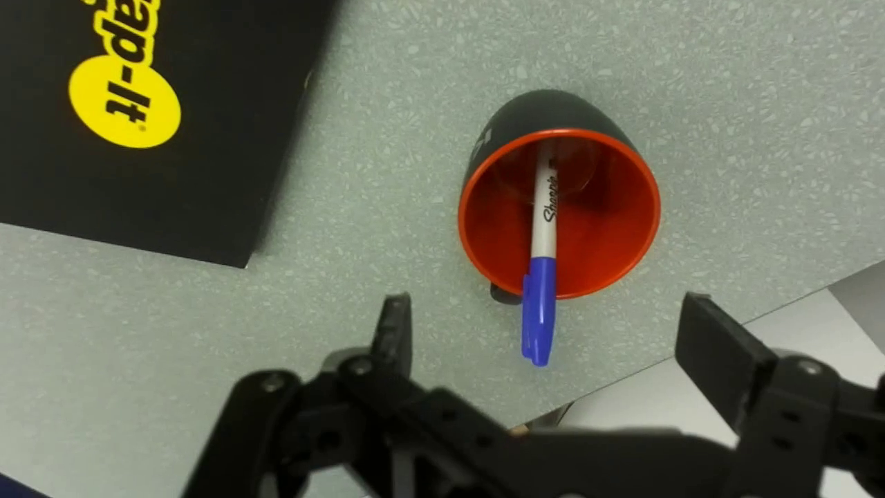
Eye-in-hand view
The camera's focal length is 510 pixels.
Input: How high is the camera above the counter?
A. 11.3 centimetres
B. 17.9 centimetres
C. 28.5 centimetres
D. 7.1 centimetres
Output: C. 28.5 centimetres
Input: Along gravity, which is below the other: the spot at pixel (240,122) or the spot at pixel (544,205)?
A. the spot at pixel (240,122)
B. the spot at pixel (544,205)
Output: A. the spot at pixel (240,122)
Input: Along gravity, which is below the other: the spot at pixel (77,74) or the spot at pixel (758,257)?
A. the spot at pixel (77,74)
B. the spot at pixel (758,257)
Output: B. the spot at pixel (758,257)
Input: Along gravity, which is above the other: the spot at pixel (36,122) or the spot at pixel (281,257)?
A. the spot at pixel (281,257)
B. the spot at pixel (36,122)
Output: B. the spot at pixel (36,122)
